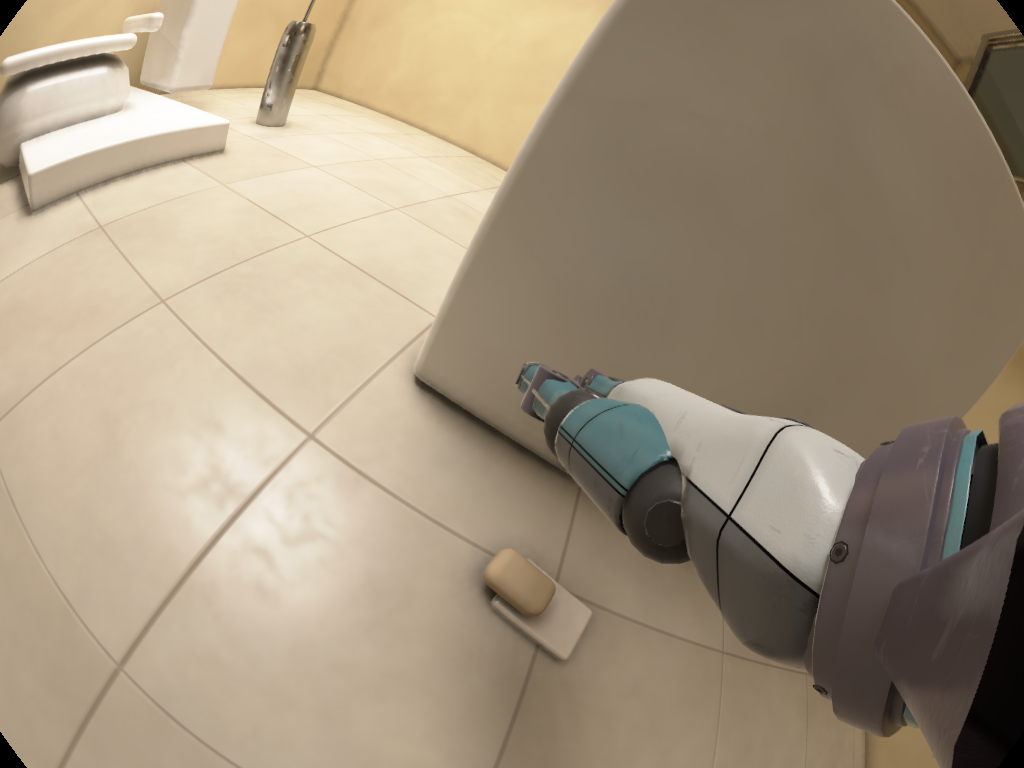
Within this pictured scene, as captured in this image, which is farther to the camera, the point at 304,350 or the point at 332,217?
the point at 332,217

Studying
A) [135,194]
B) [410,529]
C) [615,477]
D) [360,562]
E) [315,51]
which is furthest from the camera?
[315,51]

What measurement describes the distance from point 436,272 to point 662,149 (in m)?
0.51

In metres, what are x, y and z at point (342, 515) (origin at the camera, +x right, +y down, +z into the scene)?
(-0.157, 0.122, 0.306)

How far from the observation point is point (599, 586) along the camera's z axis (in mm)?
379

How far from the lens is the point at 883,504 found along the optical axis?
1.40 inches

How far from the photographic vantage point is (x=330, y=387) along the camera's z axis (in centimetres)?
39.4

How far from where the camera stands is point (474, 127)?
1.66 m

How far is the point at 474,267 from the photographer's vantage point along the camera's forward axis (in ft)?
1.17

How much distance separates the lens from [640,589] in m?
0.40

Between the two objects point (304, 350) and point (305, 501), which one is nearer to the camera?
point (305, 501)

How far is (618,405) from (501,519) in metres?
0.30

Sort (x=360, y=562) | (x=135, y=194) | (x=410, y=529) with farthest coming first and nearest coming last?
(x=135, y=194) → (x=410, y=529) → (x=360, y=562)

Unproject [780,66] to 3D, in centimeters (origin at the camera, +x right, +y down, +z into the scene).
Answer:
(21.9, -25.9, 16.6)

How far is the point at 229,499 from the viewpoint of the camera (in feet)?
0.83

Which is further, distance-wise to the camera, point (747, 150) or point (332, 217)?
point (332, 217)

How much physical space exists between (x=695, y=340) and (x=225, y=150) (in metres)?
1.17

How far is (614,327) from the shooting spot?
346 mm

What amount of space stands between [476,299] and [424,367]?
0.391 feet

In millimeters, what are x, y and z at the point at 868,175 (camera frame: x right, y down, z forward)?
(313, -183, 181)

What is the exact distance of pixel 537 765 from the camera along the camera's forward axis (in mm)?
206

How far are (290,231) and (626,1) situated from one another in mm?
621

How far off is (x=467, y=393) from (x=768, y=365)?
13.33 inches
